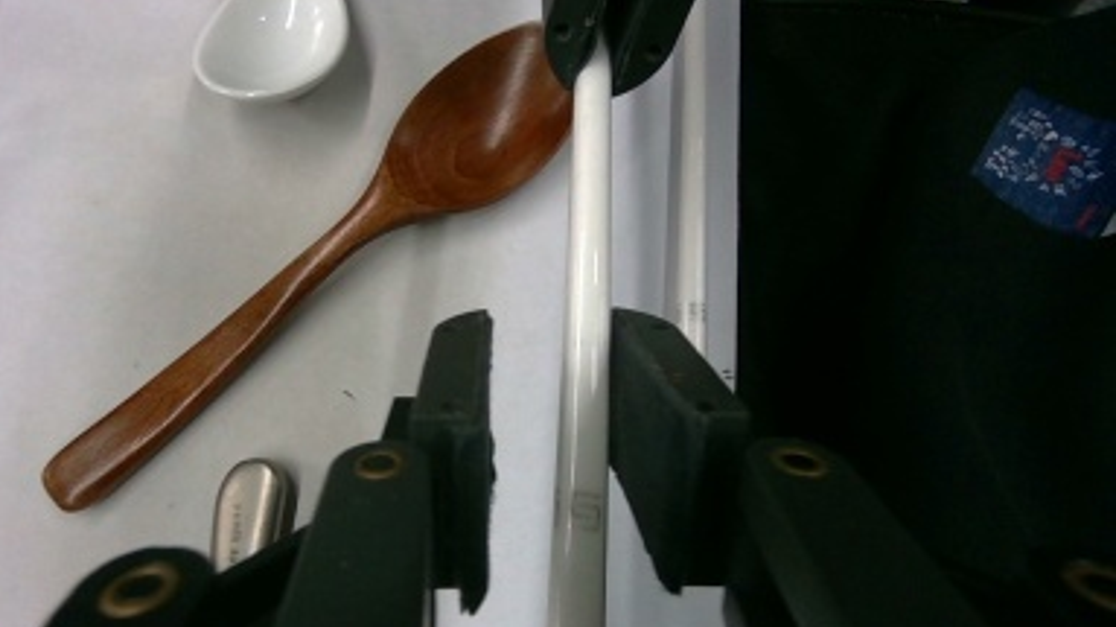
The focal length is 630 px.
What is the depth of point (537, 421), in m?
0.165
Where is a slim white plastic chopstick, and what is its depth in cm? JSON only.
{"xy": [587, 330], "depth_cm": 9.1}
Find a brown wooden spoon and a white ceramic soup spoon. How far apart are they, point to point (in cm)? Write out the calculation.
Brown wooden spoon: pixel (362, 231), depth ≈ 16.8 cm
White ceramic soup spoon: pixel (272, 27), depth ≈ 18.2 cm
Difference in the image plane ≈ 6.8 cm
Depth difference = 18.2 − 16.8 = 1.4 cm
Straight-line distance = √(difference in the image plane² + depth difference²) = √(6.8² + 1.4²) = 6.9 cm
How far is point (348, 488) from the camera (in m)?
0.066
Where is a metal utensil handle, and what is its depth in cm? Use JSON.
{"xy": [249, 503], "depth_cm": 15.8}
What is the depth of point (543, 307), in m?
0.173
